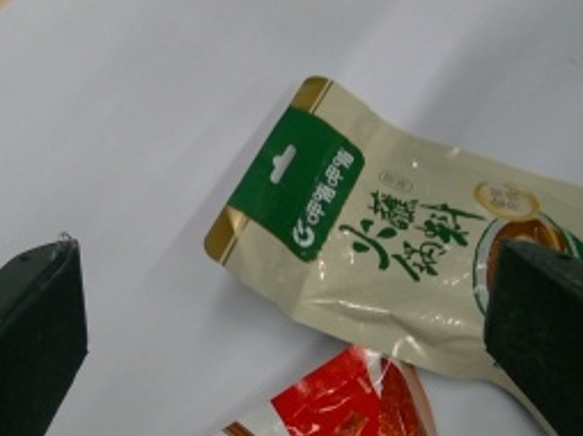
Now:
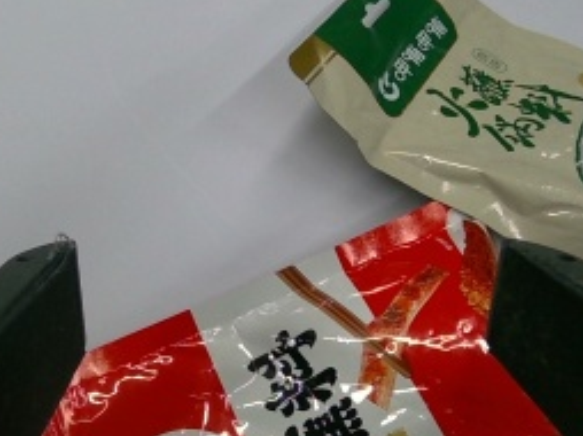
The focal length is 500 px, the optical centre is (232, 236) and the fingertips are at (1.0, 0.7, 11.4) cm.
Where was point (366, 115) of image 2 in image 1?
[283, 271]
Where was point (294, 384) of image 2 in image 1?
out of view
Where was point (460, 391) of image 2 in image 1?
out of view
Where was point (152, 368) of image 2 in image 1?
out of view
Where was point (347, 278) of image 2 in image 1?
[284, 429]
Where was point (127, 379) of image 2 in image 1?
out of view
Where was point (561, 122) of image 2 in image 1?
[459, 245]
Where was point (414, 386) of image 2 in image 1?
out of view
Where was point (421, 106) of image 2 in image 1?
[334, 246]
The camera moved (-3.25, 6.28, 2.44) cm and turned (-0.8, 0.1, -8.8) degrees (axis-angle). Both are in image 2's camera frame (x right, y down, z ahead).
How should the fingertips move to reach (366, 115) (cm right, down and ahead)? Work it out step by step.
Match in image 1: (283, 271)
Lens distortion: small
With the camera's turn undone = (283, 271) rotated by (0.8, -0.1, 8.8) degrees = (277, 271)
Disparity in y = 271 − 115 = 156 px
Pixels from centre = 271 − 236 = 35 px
Depth = (focal length × move down − pixels from centre × move ahead) ÷ disparity = (500 × 6.28 − 35 × 2.44) ÷ 156 = (3140 − 85.4) ÷ 156 = 3054.6 ÷ 156 = 19.6 cm
Right of the camera = (x − centre x) × depth ÷ focal length = (366 − 232) × 19.6 ÷ 500 = 5.3 cm
Down from the camera = (y − centre y) × depth ÷ focal length = (115 − 236) × 19.6 ÷ 500 = -4.7 cm
Offset = (right, down, depth) − fingertips = (5.3, -4.7, 19.6) − (1.0, 0.7, 11.4) = (4.3, -5.4, 8.2) cm
Between the fingers? no
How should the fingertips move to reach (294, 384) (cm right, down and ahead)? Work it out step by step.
Match in image 1: out of view, so can't triangulate
Depth by eye ≈ 17.0 cm
Right of the camera = (x − centre x) × depth ÷ focal length = (294 − 232) × 17.0 ÷ 500 = 2.1 cm
Down from the camera = (y − centre y) × depth ÷ focal length = (384 − 236) × 17.0 ÷ 500 = 5.0 cm
Offset = (right, down, depth) − fingertips = (2.1, 5.0, 17.0) − (1.0, 0.7, 11.4) = (1.1, 4.3, 5.6) cm
Between the fingers? no
